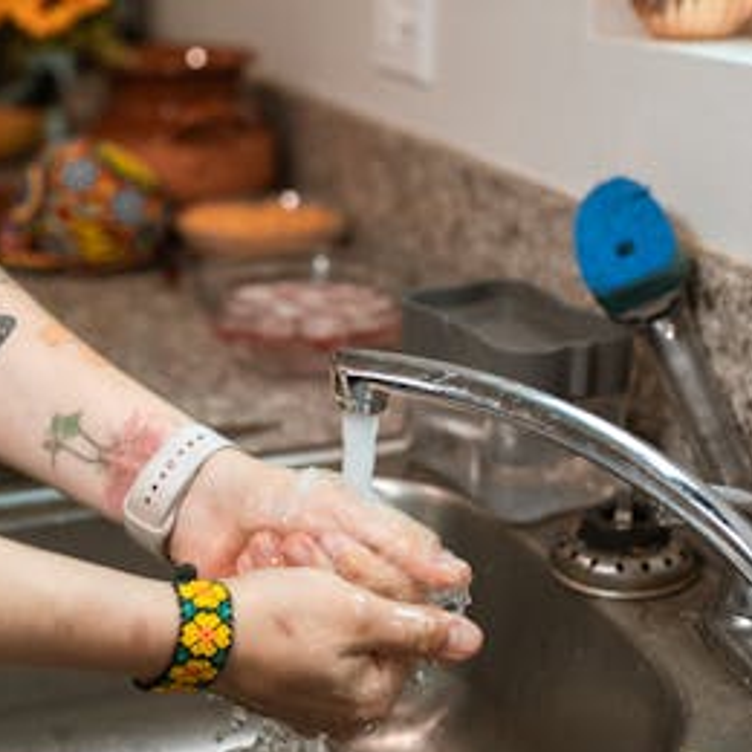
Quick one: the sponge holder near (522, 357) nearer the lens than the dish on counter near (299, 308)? yes
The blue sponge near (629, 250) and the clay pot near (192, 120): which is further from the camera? clay pot
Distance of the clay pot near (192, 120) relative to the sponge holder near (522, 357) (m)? 0.652
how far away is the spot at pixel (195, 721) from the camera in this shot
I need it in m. 1.313
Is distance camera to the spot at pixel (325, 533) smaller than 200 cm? yes
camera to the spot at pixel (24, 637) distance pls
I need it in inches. 37.4
